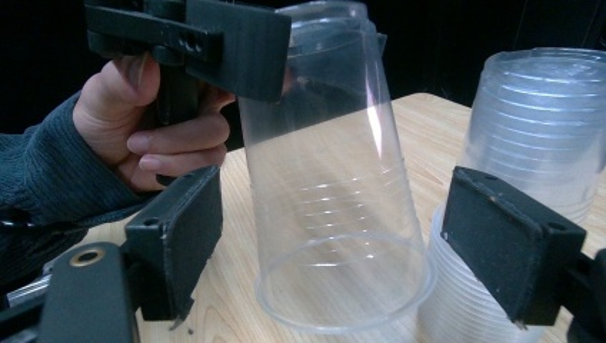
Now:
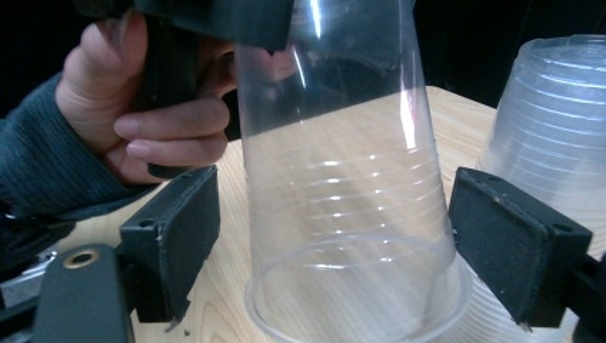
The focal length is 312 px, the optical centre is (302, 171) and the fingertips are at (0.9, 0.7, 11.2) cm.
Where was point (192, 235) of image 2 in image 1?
[195, 233]
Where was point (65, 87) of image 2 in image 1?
[82, 111]
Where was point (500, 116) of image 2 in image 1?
[473, 123]
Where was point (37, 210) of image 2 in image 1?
[58, 219]
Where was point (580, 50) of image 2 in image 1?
[539, 62]
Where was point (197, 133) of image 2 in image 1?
[202, 146]
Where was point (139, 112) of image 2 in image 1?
[149, 129]
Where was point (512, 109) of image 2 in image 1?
[481, 116]
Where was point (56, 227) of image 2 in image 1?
[71, 233]
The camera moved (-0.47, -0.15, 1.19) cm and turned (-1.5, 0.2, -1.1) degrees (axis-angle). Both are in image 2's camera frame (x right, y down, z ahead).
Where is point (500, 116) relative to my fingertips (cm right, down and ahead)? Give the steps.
Same point in image 1: (473, 123)
Lens distortion: small
Without the rotation = (473, 123) rotated by (1.5, -0.2, 1.1) degrees = (473, 118)
Parallax in x = 473 − 500 = -27 px
Pixels from centre = 473 − 302 = 171 px
Depth = (focal length × move right − pixels from centre × move ahead) ÷ parallax = (312 × (-0.47) − 171 × 1.19) ÷ (-27) = (-146.64 − 203.49) ÷ (-27) = -350.13 ÷ (-27) = 13.0 cm
Right of the camera ≈ 8.4 cm
Down from the camera ≈ -2.3 cm
From the fingertips = (right, down, depth) − fingertips = (8.4, -2.3, 13.0) − (0.9, 0.7, 11.2) = (7.5, -3.0, 1.8) cm
Is that point where the fingertips would close? no
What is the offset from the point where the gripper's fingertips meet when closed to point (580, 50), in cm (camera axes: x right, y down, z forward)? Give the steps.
Same point in image 1: (539, 62)
Lens distortion: small
Without the rotation = (539, 62) rotated by (1.5, -0.2, 1.1) degrees = (542, 58)
Parallax in x = 542 − 580 = -38 px
Pixels from centre = 542 − 302 = 240 px
Depth = (focal length × move right − pixels from centre × move ahead) ÷ parallax = (312 × (-0.47) − 240 × 1.19) ÷ (-38) = (-146.64 − 285.6) ÷ (-38) = -432.24 ÷ (-38) = 11.4 cm
Right of the camera = (x − centre x) × depth ÷ focal length = (580 − 302) × 11.4 ÷ 312 = 10.2 cm
Down from the camera = (y − centre y) × depth ÷ focal length = (50 − 171) × 11.4 ÷ 312 = -4.4 cm
From the fingertips = (right, down, depth) − fingertips = (10.2, -4.4, 11.4) − (0.9, 0.7, 11.2) = (9.3, -5.1, 0.2) cm
Is that point where the fingertips would close? no
